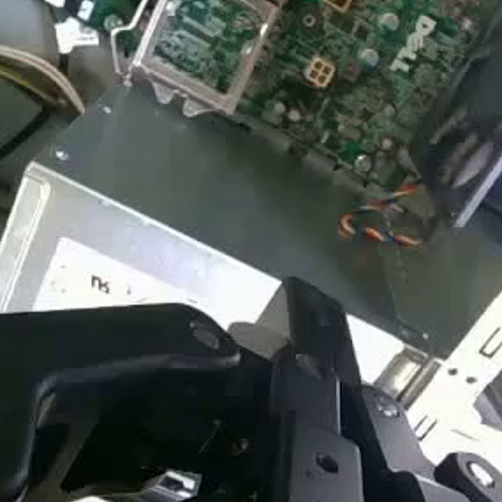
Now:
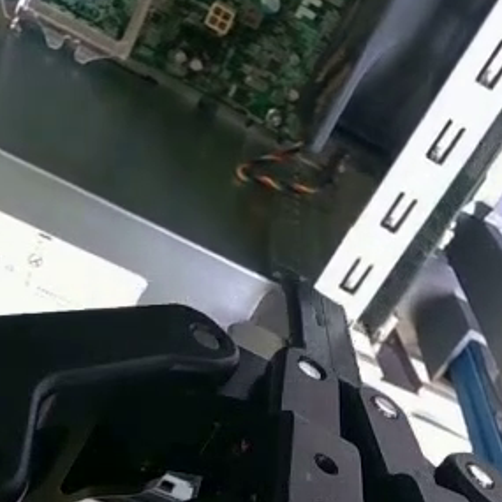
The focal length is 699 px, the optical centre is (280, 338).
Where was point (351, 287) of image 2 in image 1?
[489, 353]
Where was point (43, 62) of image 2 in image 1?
[152, 116]
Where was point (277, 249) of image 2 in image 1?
[398, 306]
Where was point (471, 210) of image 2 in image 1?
out of view
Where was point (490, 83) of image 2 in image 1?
out of view
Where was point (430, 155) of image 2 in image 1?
out of view
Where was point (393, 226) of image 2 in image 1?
out of view
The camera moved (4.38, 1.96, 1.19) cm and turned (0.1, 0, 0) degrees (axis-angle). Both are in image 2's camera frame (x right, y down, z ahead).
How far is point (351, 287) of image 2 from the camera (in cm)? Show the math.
Same point in image 1: (489, 353)
Lens distortion: small
With the camera's turn undone = (489, 353) rotated by (-0.1, 0, 0) degrees = (489, 354)
Parallax in x = 489 - 351 = 138 px
Pixels from centre = 489 - 280 = 209 px
Depth = (focal length · move right - pixels from centre · move ahead) / parallax = (699 · 4.38 - 209 · 1.19) / 138 = (3061.62 - 248.71) / 138 = 2812.91 / 138 = 20.4 cm
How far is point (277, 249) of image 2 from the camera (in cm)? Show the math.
Same point in image 1: (398, 306)
Lens distortion: small
With the camera's turn undone = (398, 306) rotated by (-0.1, 0, 0) degrees = (398, 307)
Parallax in x = 398 - 277 = 121 px
Pixels from centre = 398 - 280 = 118 px
Depth = (focal length · move right - pixels from centre · move ahead) / parallax = (699 · 4.38 - 118 · 1.19) / 121 = (3061.62 - 140.42) / 121 = 2921.2 / 121 = 24.1 cm
